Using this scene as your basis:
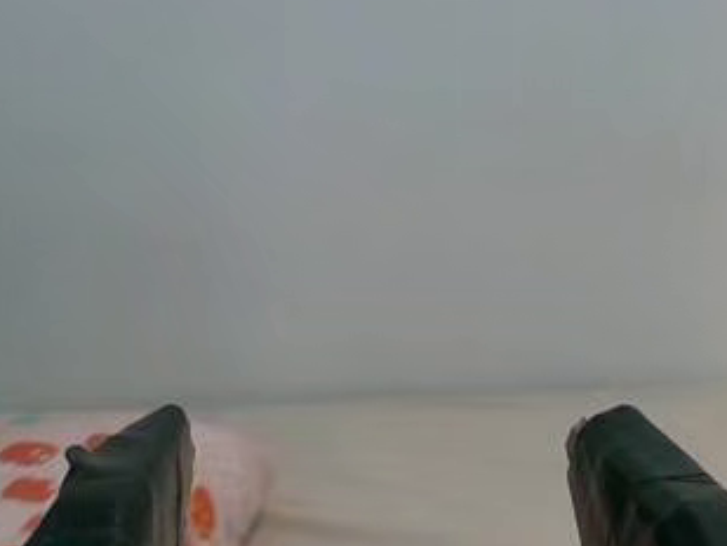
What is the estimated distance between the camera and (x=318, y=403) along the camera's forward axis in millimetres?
974

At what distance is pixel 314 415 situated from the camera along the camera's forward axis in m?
0.928

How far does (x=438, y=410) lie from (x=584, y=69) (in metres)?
0.349

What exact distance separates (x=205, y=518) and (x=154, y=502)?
49.4cm

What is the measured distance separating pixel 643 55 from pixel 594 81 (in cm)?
5.0

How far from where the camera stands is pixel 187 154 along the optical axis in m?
0.922

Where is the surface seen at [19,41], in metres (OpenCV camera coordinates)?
(-0.328, -0.221, 0.897)

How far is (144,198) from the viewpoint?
3.046ft

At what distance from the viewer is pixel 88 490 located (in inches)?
3.13

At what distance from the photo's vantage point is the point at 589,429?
100mm

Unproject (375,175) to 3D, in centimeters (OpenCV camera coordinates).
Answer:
(0.9, -9.3, 93.1)

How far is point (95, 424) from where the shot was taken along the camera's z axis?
60.4cm

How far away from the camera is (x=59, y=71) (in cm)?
90.3

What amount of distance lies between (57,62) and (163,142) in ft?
0.411

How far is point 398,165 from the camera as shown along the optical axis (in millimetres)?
930

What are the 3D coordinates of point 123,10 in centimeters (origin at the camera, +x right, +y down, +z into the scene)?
(-22.7, -24.6, 89.4)
